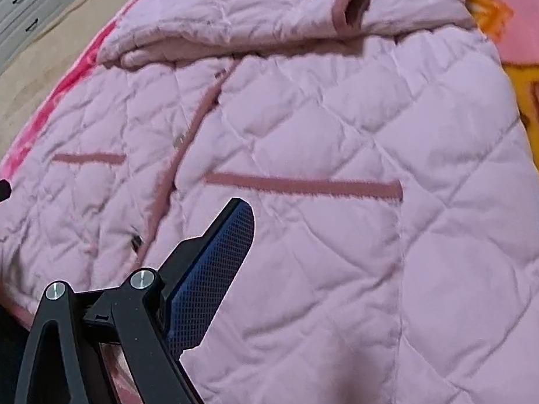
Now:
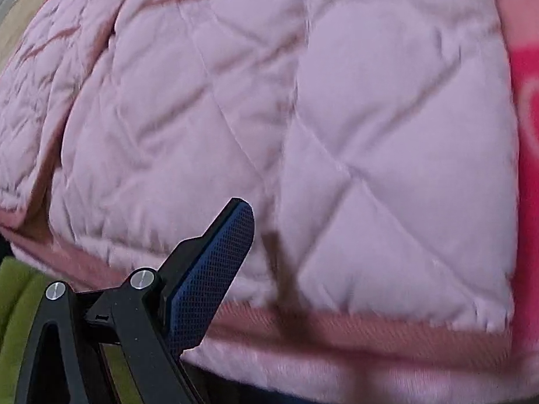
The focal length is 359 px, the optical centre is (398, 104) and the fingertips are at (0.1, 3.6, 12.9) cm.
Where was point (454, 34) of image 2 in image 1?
[525, 273]
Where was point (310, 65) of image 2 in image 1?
[414, 297]
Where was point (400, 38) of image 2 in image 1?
[488, 281]
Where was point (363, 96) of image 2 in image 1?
[465, 336]
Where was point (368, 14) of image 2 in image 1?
[457, 250]
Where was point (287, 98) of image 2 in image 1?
[398, 327]
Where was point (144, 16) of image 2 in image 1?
[216, 190]
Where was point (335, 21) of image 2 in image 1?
[430, 255]
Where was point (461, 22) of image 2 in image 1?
[530, 262]
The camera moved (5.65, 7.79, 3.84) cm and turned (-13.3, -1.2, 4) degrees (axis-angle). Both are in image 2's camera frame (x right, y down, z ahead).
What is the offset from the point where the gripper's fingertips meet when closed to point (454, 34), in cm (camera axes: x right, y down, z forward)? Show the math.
In image 1: (525, 273)
Lens distortion: too large to triangulate
Estimated depth ≈ 15.0 cm
Right of the camera = (x − centre x) × depth ÷ focal length = (454 − 398) × 15.0 ÷ 359 = 2.3 cm
Down from the camera = (y − centre y) × depth ÷ focal length = (34 − 104) × 15.0 ÷ 359 = -2.9 cm
From the fingertips = (right, down, depth) − fingertips = (2.3, -2.9, 15.0) − (0.1, 3.6, 12.9) = (2.2, -6.5, 2.1) cm
Between the fingers? no
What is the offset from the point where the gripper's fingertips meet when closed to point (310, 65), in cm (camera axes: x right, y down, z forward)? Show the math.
In image 1: (414, 297)
Lens distortion: too large to triangulate
Estimated depth ≈ 15.2 cm
Right of the camera = (x − centre x) × depth ÷ focal length = (310 − 398) × 15.2 ÷ 359 = -3.7 cm
Down from the camera = (y − centre y) × depth ÷ focal length = (65 − 104) × 15.2 ÷ 359 = -1.7 cm
From the fingertips = (right, down, depth) − fingertips = (-3.7, -1.7, 15.2) − (0.1, 3.6, 12.9) = (-3.8, -5.3, 2.3) cm
Between the fingers? no
